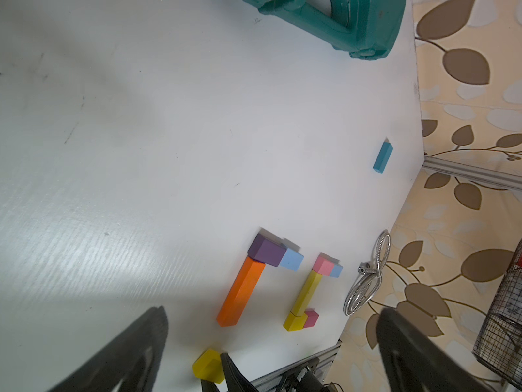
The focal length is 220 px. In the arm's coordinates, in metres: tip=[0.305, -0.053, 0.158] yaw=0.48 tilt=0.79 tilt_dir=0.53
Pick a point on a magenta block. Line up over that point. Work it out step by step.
Magenta block: at (311, 318)
Where the gripper would land: (153, 205)
Error right in the image ≈ 0.251 m
Error up in the image ≈ -0.349 m
Image right, in the arm's axes = (cos(yaw), sin(yaw)) = (cos(0.48), sin(0.48)) = (0.887, 0.462)
Image up, in the arm's axes = (-sin(yaw), cos(yaw)) = (-0.462, 0.887)
Move = error right × image right + error up × image up = 0.251 × (0.887, 0.462) + (-0.349) × (-0.462, 0.887) = (0.384, -0.194) m
New position = tip + move = (0.305, -0.053) + (0.384, -0.194) = (0.689, -0.247) m
Distance to move = √(0.384² + (-0.194)²) = 0.430 m
Lined up before the move (within 0.02 m)? 0.430 ≥ 0.02, so no
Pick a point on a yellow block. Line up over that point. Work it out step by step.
Yellow block: at (209, 367)
Where the gripper would land: (153, 205)
Error right in the image ≈ 0.018 m
Error up in the image ≈ -0.230 m
Image right, in the arm's axes = (cos(yaw), sin(yaw)) = (cos(0.48), sin(0.48)) = (0.887, 0.462)
Image up, in the arm's axes = (-sin(yaw), cos(yaw)) = (-0.462, 0.887)
Move = error right × image right + error up × image up = 0.018 × (0.887, 0.462) + (-0.230) × (-0.462, 0.887) = (0.122, -0.196) m
New position = tip + move = (0.305, -0.053) + (0.122, -0.196) = (0.427, -0.249) m
Distance to move = √(0.122² + (-0.196)²) = 0.231 m
Lined up before the move (within 0.02 m)? 0.231 ≥ 0.02, so no
